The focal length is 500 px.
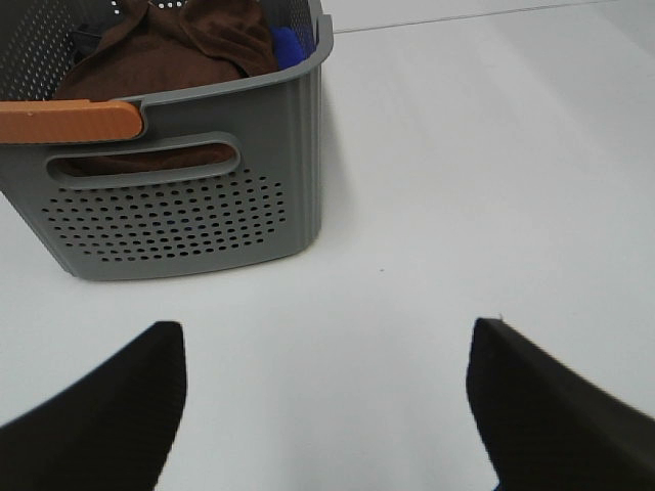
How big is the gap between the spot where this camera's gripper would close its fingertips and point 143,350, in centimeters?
4.2

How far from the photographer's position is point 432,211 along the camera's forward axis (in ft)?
1.578

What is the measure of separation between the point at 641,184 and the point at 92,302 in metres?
0.517

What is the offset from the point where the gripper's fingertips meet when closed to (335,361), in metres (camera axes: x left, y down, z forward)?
(-0.007, 0.073, 0.262)

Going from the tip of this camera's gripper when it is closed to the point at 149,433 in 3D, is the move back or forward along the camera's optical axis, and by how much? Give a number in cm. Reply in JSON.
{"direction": "back", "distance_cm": 2.2}

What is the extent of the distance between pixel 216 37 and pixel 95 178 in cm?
24.5

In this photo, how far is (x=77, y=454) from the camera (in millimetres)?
70

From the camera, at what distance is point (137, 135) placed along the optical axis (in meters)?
0.297

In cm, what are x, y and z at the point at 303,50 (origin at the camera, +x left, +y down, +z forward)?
(2.2, -17.4, 51.0)

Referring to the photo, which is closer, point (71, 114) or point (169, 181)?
point (71, 114)

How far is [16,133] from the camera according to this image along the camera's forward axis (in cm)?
28.9

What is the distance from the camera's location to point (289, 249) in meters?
0.434

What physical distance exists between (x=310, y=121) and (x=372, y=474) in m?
0.236

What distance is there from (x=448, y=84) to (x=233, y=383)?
43.3 centimetres

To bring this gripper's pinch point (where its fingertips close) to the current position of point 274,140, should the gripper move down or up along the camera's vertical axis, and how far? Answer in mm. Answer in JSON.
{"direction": "up", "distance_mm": 86}

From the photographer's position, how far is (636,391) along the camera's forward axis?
36.2cm

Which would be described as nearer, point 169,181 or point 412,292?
point 169,181

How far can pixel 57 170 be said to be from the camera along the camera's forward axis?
32.6 centimetres

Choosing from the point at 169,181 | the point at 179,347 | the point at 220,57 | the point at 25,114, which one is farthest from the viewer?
the point at 220,57

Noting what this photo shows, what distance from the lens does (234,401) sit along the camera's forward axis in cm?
36.5

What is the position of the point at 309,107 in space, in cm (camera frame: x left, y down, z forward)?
(1.0, -7.6, 33.1)

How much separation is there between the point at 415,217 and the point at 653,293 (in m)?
0.202

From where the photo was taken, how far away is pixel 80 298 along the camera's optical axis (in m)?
0.425

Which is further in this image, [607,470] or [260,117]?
[260,117]

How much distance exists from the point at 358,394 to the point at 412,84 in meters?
0.396

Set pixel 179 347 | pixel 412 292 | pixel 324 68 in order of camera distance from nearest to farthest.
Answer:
pixel 179 347 < pixel 412 292 < pixel 324 68

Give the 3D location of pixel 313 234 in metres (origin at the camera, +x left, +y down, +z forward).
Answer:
(0.011, 0.010, 0.446)
